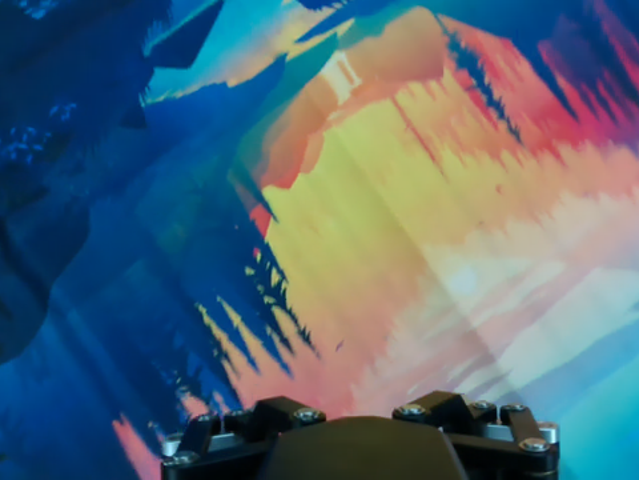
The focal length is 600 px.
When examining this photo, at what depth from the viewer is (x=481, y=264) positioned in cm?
48.5

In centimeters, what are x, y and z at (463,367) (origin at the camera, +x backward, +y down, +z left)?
(-48.7, 10.5, -11.9)

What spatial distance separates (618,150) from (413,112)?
170 millimetres

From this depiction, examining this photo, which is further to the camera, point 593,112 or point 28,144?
point 28,144

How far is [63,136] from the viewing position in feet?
1.670

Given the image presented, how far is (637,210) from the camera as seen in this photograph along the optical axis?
1.561 feet

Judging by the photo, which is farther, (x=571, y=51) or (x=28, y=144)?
(x=28, y=144)

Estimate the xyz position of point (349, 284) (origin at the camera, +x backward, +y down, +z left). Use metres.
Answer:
(-0.494, 0.037, -0.025)

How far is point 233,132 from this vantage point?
1.637 feet

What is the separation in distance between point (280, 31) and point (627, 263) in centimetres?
34.0

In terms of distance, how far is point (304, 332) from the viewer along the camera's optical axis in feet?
1.630

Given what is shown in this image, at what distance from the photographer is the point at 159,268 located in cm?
50.4

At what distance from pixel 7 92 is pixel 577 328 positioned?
0.503m

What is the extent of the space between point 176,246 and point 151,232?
23 mm

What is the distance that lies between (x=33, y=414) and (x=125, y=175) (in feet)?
0.684

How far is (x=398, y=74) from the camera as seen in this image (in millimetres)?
488

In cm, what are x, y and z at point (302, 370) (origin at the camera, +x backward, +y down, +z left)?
(-49.7, 10.7, 1.4)

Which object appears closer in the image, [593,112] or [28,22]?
[593,112]

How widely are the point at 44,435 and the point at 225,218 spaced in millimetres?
231

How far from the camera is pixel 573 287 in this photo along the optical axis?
0.480 meters

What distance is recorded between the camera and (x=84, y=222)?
50.8 centimetres
